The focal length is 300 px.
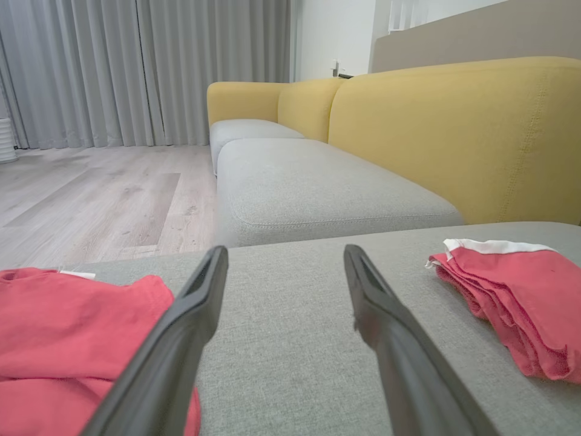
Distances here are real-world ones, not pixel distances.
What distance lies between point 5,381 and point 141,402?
0.177 m

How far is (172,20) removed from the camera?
2975 mm

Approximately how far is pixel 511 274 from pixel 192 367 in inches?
11.91

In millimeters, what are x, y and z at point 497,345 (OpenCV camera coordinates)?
(170, 105, 237)

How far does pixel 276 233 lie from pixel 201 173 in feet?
5.998

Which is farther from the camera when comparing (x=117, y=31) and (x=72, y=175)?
(x=117, y=31)

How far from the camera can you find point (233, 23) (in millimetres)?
3127

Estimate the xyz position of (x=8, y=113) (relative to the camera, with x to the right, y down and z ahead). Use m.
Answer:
(-2.855, -1.066, 2.863)

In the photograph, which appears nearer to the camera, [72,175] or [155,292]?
[155,292]

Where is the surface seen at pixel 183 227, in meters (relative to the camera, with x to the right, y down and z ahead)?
(-0.491, 0.044, 1.350)

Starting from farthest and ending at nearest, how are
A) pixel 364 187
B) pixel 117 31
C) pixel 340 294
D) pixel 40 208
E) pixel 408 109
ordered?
pixel 117 31, pixel 40 208, pixel 408 109, pixel 364 187, pixel 340 294

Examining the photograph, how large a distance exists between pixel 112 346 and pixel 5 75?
3978mm

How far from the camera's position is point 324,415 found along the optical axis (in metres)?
0.180

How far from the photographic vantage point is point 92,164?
2.440m

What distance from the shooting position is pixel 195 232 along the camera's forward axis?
130.7cm

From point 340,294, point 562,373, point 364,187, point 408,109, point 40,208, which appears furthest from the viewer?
point 40,208

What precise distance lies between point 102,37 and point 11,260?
9.232 ft

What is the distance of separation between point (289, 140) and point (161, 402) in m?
1.456

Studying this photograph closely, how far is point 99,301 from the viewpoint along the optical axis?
0.706 feet

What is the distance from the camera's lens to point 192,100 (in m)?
3.285

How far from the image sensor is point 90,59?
9.541 ft

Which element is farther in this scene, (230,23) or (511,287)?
(230,23)

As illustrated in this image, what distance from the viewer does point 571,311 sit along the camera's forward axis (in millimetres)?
226
